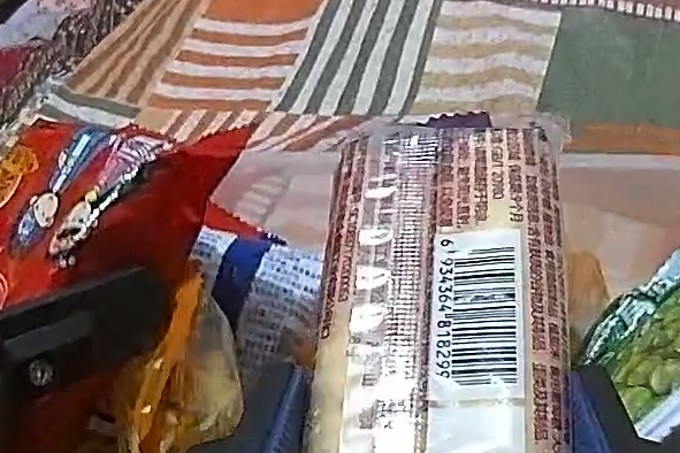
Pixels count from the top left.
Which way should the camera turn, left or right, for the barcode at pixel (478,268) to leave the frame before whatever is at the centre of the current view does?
left

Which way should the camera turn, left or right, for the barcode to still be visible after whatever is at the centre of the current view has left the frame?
right

